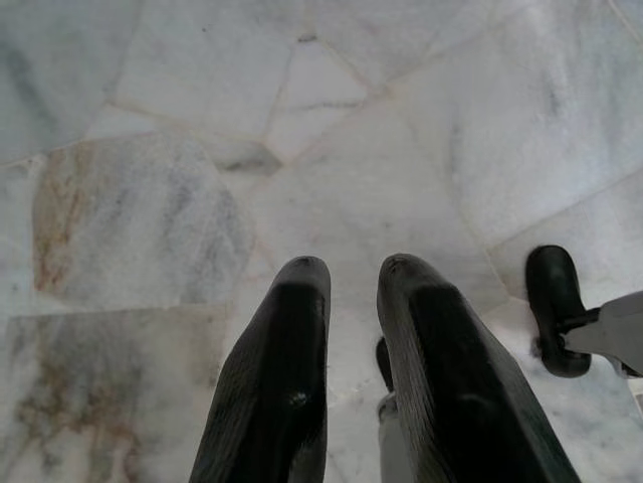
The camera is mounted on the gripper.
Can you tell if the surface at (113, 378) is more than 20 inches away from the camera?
Yes.
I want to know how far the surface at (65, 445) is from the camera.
The surface at (65, 445) has a depth from the camera of 29.6 inches.
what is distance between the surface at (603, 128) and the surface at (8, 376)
The segment joining the surface at (603, 128) and the surface at (8, 376) has a length of 45.2 inches.
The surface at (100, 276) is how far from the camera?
The distance from the camera to the surface at (100, 276) comes out to 30.1 inches.
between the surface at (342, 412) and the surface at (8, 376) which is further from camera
Of the surface at (342, 412) and the surface at (8, 376), the one farther from the camera is the surface at (8, 376).
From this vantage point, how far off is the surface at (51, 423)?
The camera depth at the surface at (51, 423) is 29.9 inches.
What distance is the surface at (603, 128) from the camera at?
The camera sees the surface at (603, 128) at a depth of 25.6 inches.
